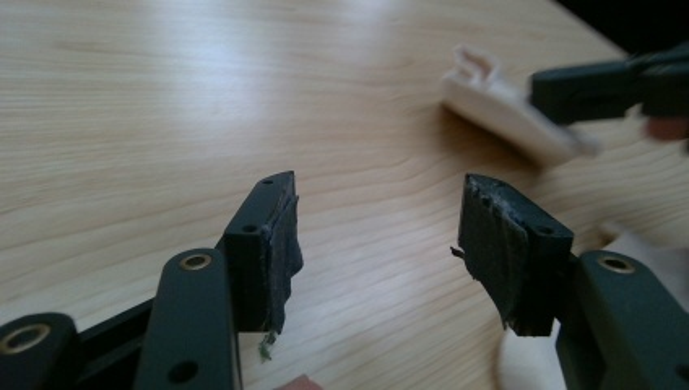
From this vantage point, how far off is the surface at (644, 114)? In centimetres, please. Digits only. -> 15.4
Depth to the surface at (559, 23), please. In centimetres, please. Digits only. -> 48.9
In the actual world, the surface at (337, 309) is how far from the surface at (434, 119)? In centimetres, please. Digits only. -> 14.6
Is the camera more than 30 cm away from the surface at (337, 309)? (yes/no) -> No
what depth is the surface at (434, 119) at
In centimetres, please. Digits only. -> 22.4
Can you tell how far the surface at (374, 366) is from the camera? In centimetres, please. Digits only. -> 11.7
